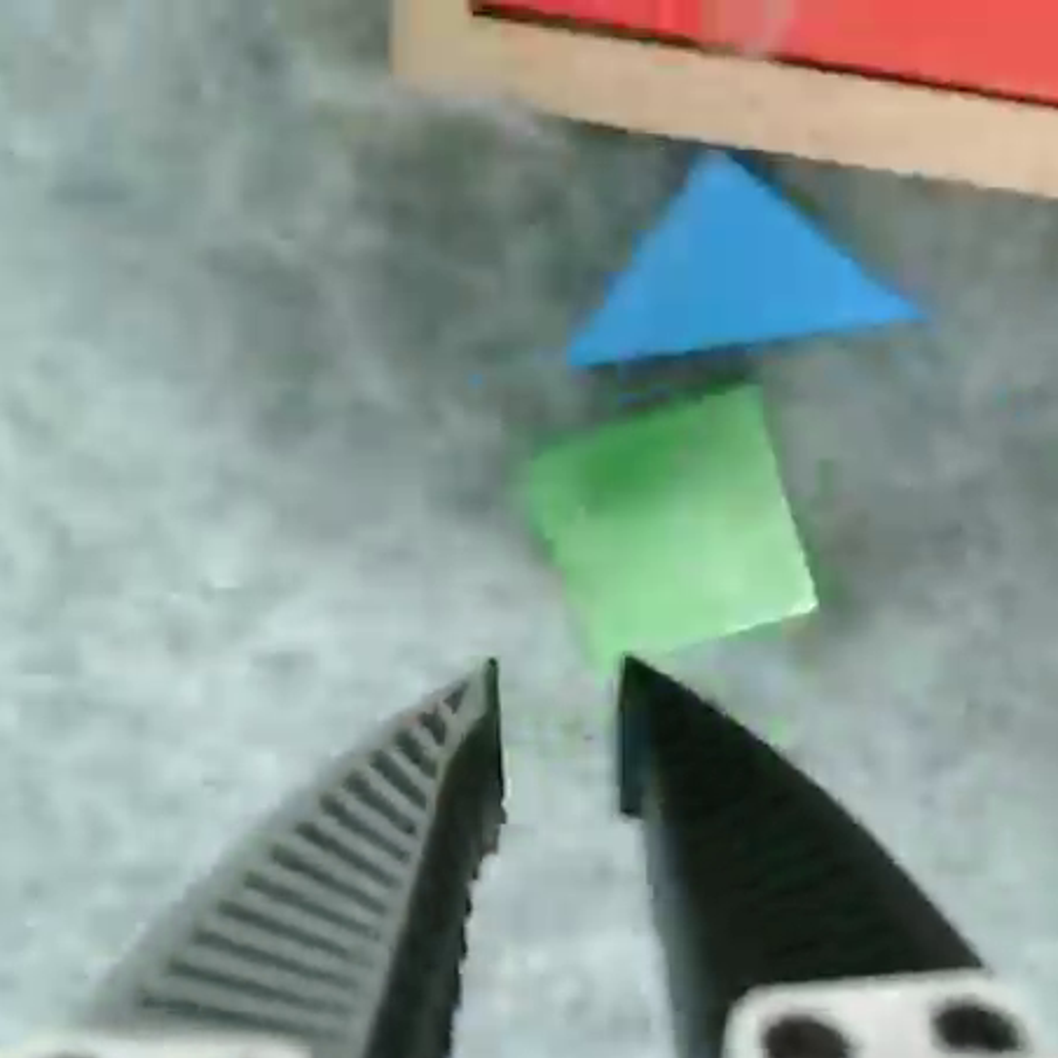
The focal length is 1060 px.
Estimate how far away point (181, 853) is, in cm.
20.3
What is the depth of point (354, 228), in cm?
15.0
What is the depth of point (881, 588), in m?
0.160
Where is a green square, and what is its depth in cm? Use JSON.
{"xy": [672, 530], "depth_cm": 15.1}
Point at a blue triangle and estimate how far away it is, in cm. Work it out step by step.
Position in the image: (736, 268)
Edges: (717, 153), (745, 346)
Size in the image = sqrt((745 - 717)^2 + (346 - 153)^2) = 195 px
True size: about 2.5 cm
Depth = focal length * true size / size in the image = 1060 * 2.5 / 195 = 13.6 cm
